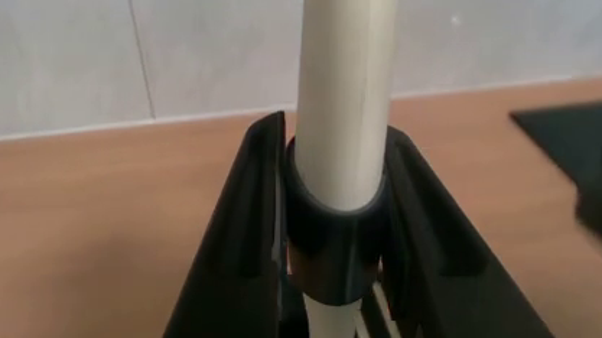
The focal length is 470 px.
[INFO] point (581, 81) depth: 847 millimeters.
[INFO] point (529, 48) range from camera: 784 millimeters.
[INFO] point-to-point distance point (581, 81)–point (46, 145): 883 millimeters.
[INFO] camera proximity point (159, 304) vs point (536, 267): Point (159, 304).
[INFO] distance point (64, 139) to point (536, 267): 592 millimeters.
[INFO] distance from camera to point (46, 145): 596 millimeters.
